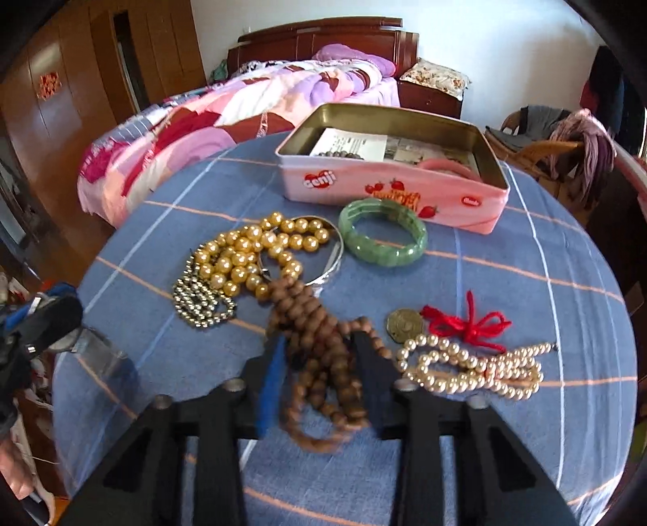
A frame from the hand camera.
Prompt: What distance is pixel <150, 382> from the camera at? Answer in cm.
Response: 12.1

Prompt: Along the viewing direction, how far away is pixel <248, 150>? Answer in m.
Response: 0.282

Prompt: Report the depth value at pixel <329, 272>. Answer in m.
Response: 0.163

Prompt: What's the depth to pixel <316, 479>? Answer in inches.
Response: 3.5

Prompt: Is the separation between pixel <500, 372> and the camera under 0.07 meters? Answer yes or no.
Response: No

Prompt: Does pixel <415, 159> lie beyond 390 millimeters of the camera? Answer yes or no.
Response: No

